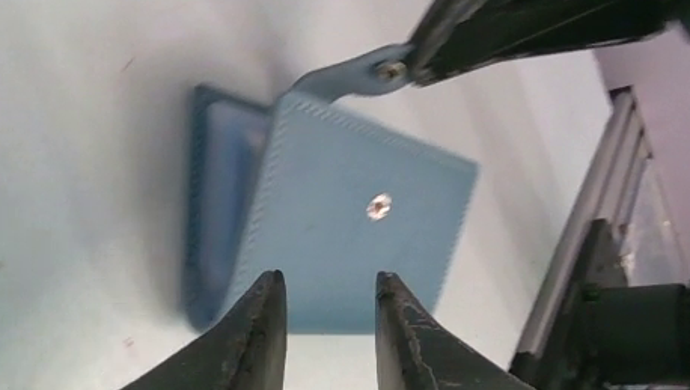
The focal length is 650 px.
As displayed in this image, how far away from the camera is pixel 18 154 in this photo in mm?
161

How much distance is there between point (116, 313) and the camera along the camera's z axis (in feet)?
0.573

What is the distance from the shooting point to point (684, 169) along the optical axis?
666 millimetres

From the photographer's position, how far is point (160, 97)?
199mm

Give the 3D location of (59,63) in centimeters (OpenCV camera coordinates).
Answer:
(-7.7, -3.5, 17.4)

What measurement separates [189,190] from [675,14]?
15.8cm

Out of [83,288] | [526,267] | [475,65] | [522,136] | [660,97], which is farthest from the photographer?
[660,97]

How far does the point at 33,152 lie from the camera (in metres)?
0.164

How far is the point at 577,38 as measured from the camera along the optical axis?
20.9 centimetres

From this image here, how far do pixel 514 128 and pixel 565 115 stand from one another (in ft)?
0.330

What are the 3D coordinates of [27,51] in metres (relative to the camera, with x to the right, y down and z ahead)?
(-0.083, -0.037, 0.168)

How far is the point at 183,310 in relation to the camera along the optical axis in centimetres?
19.2

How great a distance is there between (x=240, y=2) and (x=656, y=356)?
31.4 centimetres

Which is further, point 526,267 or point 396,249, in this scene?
point 526,267

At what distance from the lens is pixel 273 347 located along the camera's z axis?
110mm

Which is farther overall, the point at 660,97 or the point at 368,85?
the point at 660,97

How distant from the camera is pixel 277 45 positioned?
24.5 centimetres

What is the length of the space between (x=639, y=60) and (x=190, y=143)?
1.812ft

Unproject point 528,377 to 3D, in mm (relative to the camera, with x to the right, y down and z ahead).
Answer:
(102, 102, 360)

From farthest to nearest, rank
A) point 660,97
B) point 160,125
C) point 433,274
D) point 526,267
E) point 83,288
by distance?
point 660,97, point 526,267, point 433,274, point 160,125, point 83,288

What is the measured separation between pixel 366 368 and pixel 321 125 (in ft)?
0.358

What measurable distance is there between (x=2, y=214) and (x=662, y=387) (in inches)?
14.94

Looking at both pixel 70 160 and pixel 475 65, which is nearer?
pixel 70 160
